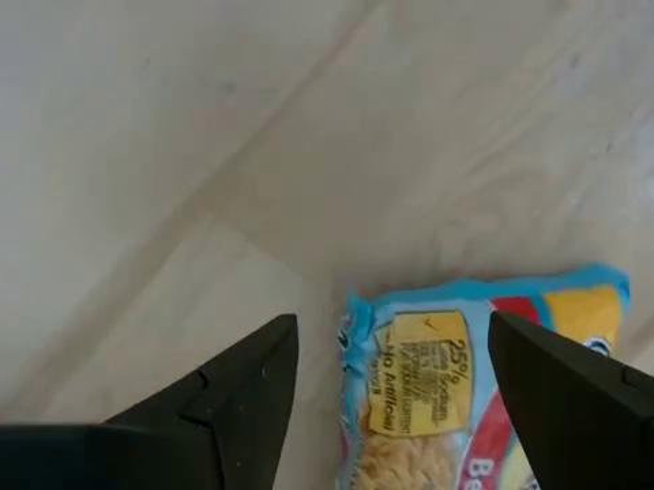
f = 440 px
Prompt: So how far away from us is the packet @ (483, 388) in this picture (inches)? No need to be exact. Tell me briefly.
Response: The estimated depth of the packet @ (483, 388) from the camera is 5 inches.

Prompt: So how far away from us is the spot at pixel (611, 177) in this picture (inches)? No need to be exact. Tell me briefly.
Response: The estimated depth of the spot at pixel (611, 177) from the camera is 7 inches.

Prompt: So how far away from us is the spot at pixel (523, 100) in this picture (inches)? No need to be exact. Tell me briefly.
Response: The estimated depth of the spot at pixel (523, 100) from the camera is 6 inches.

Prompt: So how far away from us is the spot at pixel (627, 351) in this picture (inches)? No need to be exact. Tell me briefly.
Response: The estimated depth of the spot at pixel (627, 351) from the camera is 8 inches.

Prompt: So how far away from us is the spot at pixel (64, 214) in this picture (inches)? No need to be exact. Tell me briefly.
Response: The estimated depth of the spot at pixel (64, 214) from the camera is 5 inches.

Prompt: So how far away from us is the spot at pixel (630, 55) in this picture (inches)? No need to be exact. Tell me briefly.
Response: The estimated depth of the spot at pixel (630, 55) from the camera is 6 inches.

